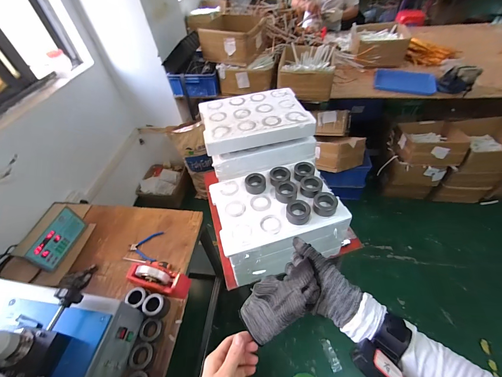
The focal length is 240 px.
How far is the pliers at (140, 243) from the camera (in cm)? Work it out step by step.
Edge pixels: (130, 250), (164, 231)
Actual size across the view ~ 15.9 cm
Size in the image = sqrt((164 - 130)**2 + (250 - 231)**2) = 39 px
Depth = focal length * actual size / size in the image = 240 * 15.9 / 39 = 97.8 cm
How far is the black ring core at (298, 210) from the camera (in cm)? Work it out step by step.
Edge pixels: (298, 199), (298, 225)
Actual size across the view ~ 7.5 cm
Size in the image = 225 - 199 = 26 px
Depth = focal length * actual size / size in the image = 240 * 7.5 / 26 = 69.2 cm
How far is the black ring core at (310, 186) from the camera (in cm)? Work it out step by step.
Edge pixels: (299, 185), (323, 185)
Actual size across the view ~ 7.3 cm
Size in the image = 323 - 299 = 24 px
Depth = focal length * actual size / size in the image = 240 * 7.3 / 24 = 73.0 cm
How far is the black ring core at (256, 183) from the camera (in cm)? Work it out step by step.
Edge pixels: (255, 173), (255, 195)
Actual size across the view ~ 7.3 cm
Size in the image = 195 - 173 = 22 px
Depth = focal length * actual size / size in the image = 240 * 7.3 / 22 = 79.6 cm
